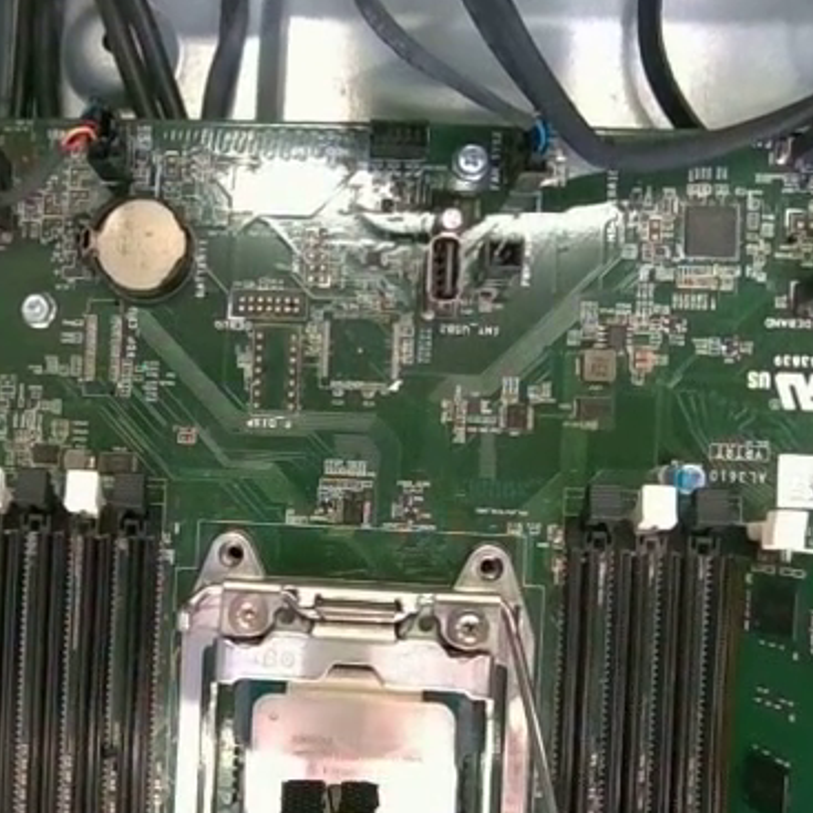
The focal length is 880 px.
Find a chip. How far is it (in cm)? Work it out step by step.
Pixel: (709, 224)
Endpoints: (683, 231), (738, 231)
Size in pixels = 738 - 683 = 55 px
Physical size ≈ 1.2 cm
Distance from the camera = focal length × physical size / size in pixels = 880 × 1.2 / 55 = 19.2 cm
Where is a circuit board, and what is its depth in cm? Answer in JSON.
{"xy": [379, 348], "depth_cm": 19.2}
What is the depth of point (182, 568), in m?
0.194
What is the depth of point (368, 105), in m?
0.206
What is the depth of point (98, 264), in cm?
19.2
